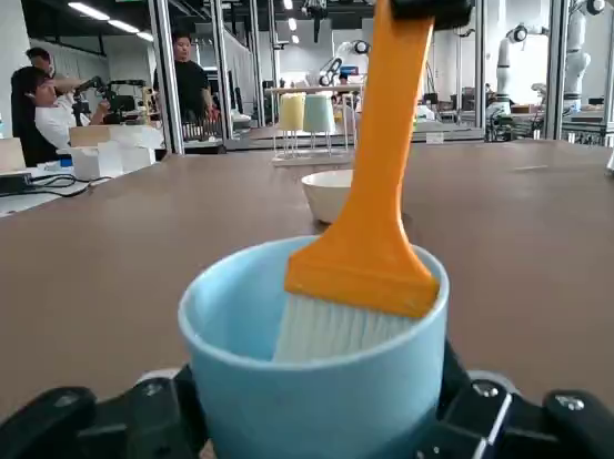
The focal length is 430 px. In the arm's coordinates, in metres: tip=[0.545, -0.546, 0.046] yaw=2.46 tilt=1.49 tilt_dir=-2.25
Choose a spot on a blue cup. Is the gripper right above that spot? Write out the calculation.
Blue cup: at (323, 404)
Spot straight below the gripper: (342, 458)
Error right in the picture ≈ 0.005 m (as if seen from straight overhead; perspective puts the point's pixel left of the landing spot)
Error up in the picture ≈ -0.066 m (as if seen from straight overhead; perspective puts the point's pixel above the landing spot)
Picture right, in the arm's axes = (cos(yaw), sin(yaw)) = (cos(2.46), sin(2.46)) = (-0.777, 0.630)
Picture up, in the arm's axes = (-sin(yaw), cos(yaw)) = (-0.630, -0.777)
Move = error right × picture right + error up × picture up = 0.005 × (-0.777, 0.630) + (-0.066) × (-0.630, -0.777) = (0.038, 0.054) m
Goal = tip + move = (0.545, -0.546) + (0.038, 0.054) = (0.583, -0.492) m
Distance to move = √(0.038² + 0.054²) = 0.066 m
Lined up (within 0.02 m)? 0.066 ≥ 0.02, so no
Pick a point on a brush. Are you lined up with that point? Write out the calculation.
Brush: at (383, 148)
Spot straight below the gripper: (342, 458)
Error right in the picture ≈ 0.020 m
Error up in the picture ≈ -0.028 m (as if seen from straight overhead; perspective puts the point's pixel above the landing spot)
Picture right, in the arm's axes = (cos(yaw), sin(yaw)) = (cos(2.46), sin(2.46)) = (-0.777, 0.630)
Picture up, in the arm's axes = (-sin(yaw), cos(yaw)) = (-0.630, -0.777)
Move = error right × picture right + error up × picture up = 0.020 × (-0.777, 0.630) + (-0.028) × (-0.630, -0.777) = (0.002, 0.034) m
Goal = tip + move = (0.545, -0.546) + (0.002, 0.034) = (0.547, -0.512) m
Distance to move = √(0.002² + 0.034²) = 0.034 m
Lined up (within 0.02 m)? 0.034 ≥ 0.02, so no
